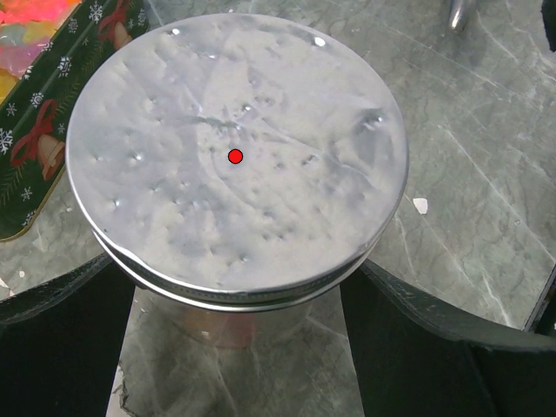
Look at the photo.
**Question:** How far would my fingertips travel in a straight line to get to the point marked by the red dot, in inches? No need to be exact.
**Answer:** 3 inches

